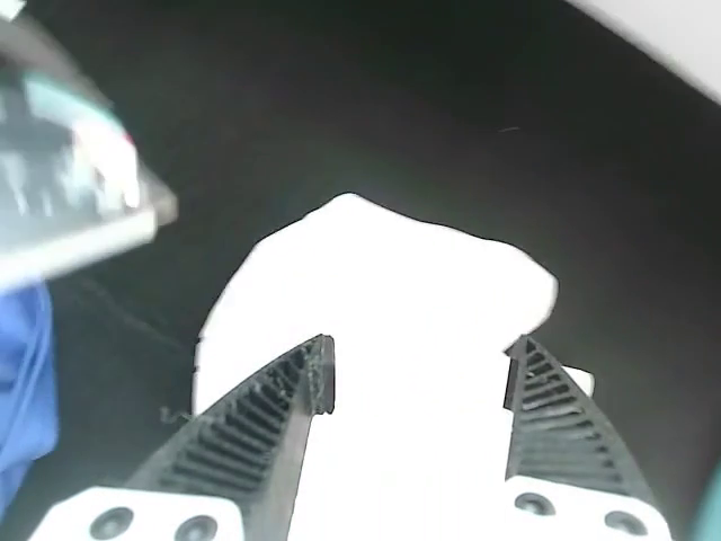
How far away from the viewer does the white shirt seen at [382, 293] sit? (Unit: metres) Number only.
0.271

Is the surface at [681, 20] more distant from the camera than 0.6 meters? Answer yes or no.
no

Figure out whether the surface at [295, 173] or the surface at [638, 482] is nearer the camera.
surface at [638, 482]

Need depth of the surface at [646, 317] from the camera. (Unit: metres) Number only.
0.276

